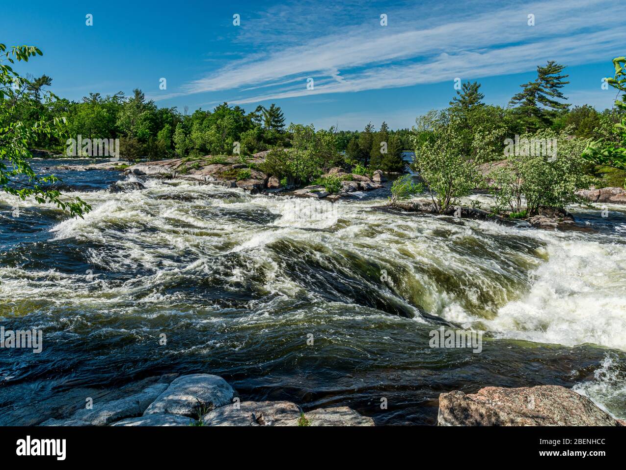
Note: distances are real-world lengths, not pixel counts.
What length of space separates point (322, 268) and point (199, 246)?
592 centimetres

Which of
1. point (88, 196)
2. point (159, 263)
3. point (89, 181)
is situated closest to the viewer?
point (159, 263)

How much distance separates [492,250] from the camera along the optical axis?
17869 millimetres

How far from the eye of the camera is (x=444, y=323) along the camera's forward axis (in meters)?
11.6

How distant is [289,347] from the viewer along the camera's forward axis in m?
8.22

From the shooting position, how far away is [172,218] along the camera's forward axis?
21135 mm

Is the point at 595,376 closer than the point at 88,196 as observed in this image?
Yes

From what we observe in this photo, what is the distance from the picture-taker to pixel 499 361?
811cm

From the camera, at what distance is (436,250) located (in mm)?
16865

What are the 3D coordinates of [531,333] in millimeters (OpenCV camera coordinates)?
(6619, 2960, 11043)

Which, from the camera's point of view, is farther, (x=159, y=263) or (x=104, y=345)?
(x=159, y=263)

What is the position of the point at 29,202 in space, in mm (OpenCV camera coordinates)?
(-17708, -2010, 22574)

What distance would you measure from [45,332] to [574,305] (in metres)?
16.0

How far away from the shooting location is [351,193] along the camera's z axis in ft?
136

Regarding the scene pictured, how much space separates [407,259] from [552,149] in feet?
57.4

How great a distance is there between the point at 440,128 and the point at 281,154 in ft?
72.6

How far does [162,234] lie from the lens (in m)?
17.6

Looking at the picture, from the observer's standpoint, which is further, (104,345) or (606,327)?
(606,327)

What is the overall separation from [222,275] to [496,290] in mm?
10323

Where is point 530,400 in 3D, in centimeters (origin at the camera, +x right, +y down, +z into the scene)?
(328, 250, 550)

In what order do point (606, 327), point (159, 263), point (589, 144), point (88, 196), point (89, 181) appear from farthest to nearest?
1. point (89, 181)
2. point (88, 196)
3. point (159, 263)
4. point (606, 327)
5. point (589, 144)

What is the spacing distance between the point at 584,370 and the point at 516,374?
167 centimetres

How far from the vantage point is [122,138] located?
70260 millimetres
